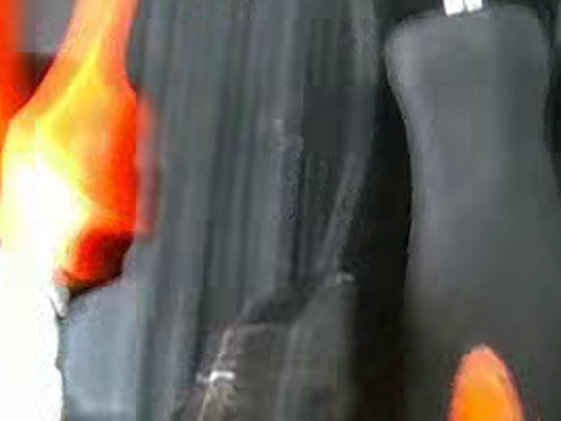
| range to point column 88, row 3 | 12.9 centimeters |
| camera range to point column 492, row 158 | 8.5 centimeters |
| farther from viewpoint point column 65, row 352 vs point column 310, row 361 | point column 65, row 352 |
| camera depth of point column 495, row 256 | 8.0 centimeters |
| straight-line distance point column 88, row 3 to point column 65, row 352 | 5.2 centimeters |
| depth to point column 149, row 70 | 11.7 centimeters |
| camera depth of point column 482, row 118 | 8.7 centimeters |
